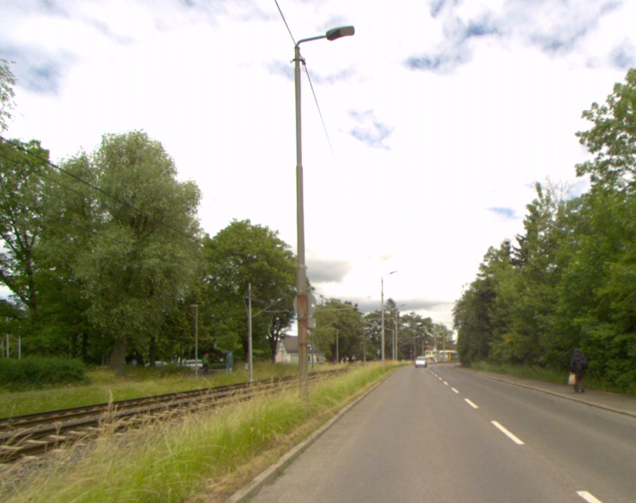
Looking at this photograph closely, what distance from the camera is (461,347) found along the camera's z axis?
67144mm

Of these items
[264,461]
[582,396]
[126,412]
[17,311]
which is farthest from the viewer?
[17,311]

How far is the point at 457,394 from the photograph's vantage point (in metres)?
18.6

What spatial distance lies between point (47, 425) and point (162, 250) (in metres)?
23.6

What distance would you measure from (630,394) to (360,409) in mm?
9180

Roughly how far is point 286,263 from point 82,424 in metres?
41.9

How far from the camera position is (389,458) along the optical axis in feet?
24.3

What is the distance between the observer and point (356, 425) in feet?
36.7

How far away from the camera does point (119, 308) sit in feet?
120

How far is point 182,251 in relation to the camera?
37912 millimetres

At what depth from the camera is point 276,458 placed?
749 cm

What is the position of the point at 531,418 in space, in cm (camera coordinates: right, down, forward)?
(544, 414, 1120)

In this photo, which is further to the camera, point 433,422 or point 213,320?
point 213,320

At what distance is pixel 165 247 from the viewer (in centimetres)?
3727

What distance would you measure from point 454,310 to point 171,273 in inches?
1701

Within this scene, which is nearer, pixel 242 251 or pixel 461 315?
pixel 242 251

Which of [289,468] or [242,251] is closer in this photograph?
[289,468]

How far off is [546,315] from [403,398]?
12.6m

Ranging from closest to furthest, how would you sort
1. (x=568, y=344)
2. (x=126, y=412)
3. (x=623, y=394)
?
(x=623, y=394), (x=126, y=412), (x=568, y=344)

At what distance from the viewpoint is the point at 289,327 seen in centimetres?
6661

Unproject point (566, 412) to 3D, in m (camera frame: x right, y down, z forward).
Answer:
(7.10, 4.45, 12.44)

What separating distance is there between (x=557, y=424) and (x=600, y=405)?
455 centimetres

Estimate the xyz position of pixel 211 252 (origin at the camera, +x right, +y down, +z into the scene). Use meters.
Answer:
(-10.22, 0.43, 53.45)
